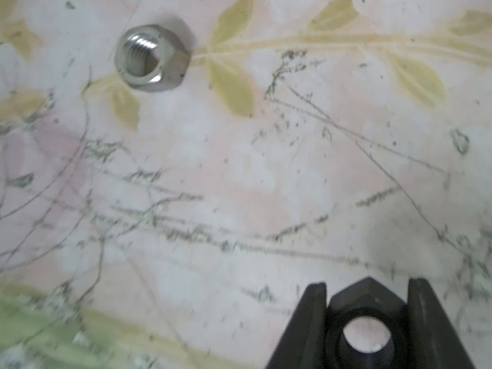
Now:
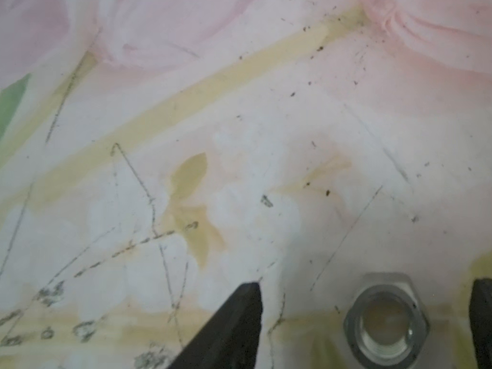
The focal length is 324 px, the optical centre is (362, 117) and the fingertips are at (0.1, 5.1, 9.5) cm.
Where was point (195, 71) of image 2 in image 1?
out of view
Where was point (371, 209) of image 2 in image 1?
out of view
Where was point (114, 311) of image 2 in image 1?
out of view
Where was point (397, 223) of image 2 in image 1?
[166, 0]
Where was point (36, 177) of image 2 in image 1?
out of view
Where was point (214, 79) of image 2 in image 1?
out of view
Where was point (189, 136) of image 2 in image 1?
out of view
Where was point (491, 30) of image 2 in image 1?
out of view
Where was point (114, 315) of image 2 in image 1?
out of view
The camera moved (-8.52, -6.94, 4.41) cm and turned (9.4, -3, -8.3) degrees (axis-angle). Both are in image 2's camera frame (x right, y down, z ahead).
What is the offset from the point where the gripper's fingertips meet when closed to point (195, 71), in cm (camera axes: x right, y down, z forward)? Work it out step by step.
In image 1: out of view, so can't triangulate
Estimated depth ≈ 13.6 cm
Right of the camera ≈ -7.1 cm
Down from the camera ≈ -1.8 cm
From the fingertips = (right, down, depth) − fingertips = (-7.1, -1.8, 13.6) − (0.1, 5.1, 9.5) = (-7.2, -6.9, 4.1) cm
Is that point where the fingertips would close? no
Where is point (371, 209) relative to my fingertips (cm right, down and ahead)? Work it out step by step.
In image 1: out of view, so can't triangulate
Estimated depth ≈ 11.3 cm
Right of the camera ≈ 0.3 cm
Down from the camera ≈ 3.0 cm
From the fingertips = (right, down, depth) − fingertips = (0.3, 3.0, 11.3) − (0.1, 5.1, 9.5) = (0.2, -2.1, 1.8) cm
Is that point where the fingertips would close? no
